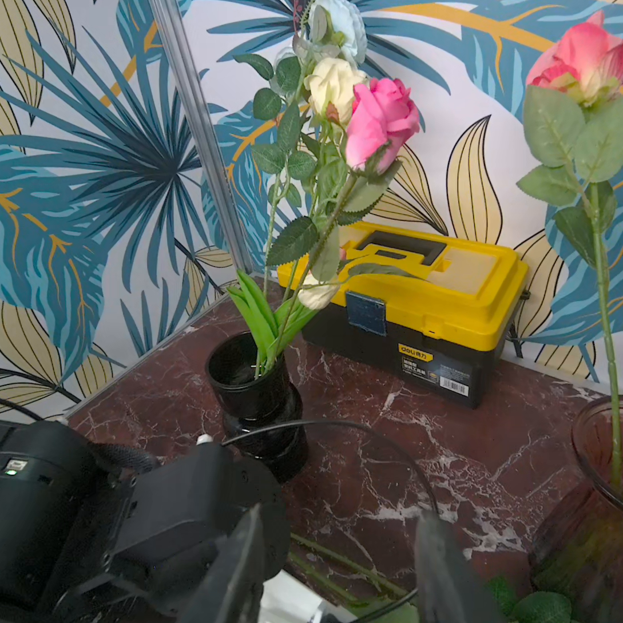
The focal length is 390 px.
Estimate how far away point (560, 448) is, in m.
0.51
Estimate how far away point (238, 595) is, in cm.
7.2
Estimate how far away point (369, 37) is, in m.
0.55
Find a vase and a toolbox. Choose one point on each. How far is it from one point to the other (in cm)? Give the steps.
Vase: at (260, 403), depth ≈ 44.0 cm
Toolbox: at (423, 326), depth ≈ 51.6 cm
Offset in the image plane ≈ 21.8 cm
Depth offset = 51.6 - 44.0 = 7.6 cm
Distance = sqrt(offset in the image plane^2 + depth offset^2) = sqrt(21.8^2 + 7.6^2) = 23.1 cm
